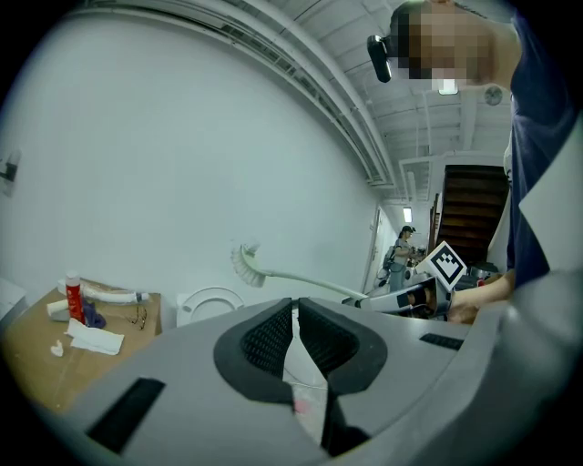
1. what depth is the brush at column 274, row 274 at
about 0.266 m
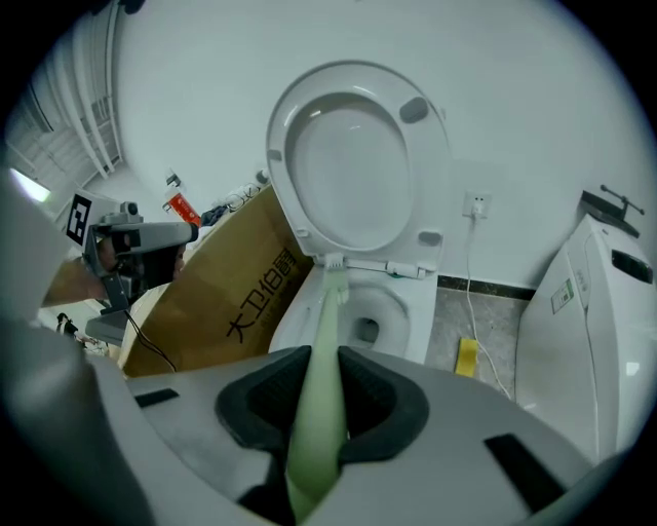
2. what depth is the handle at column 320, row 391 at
about 0.081 m
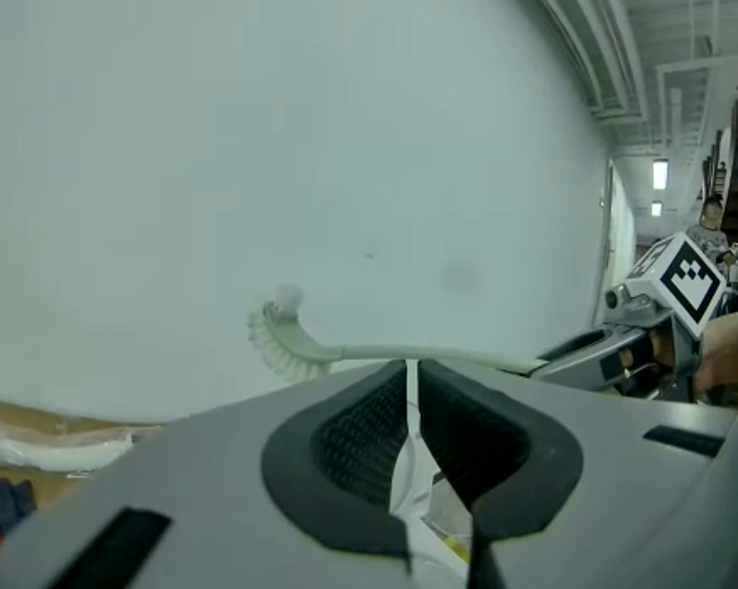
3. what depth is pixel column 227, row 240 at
about 0.459 m
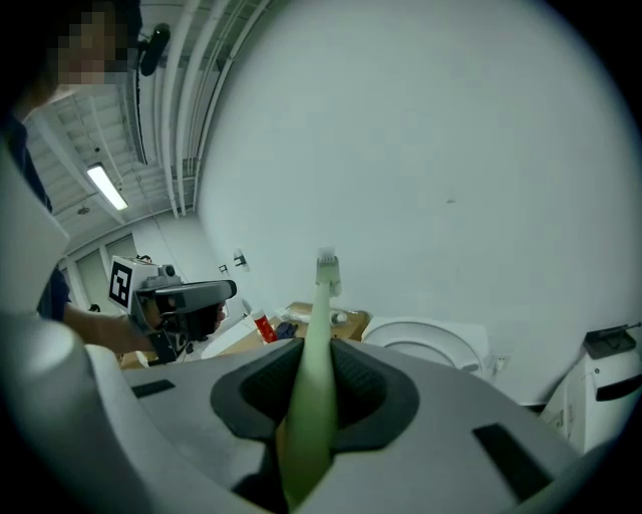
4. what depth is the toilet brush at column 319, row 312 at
about 0.134 m
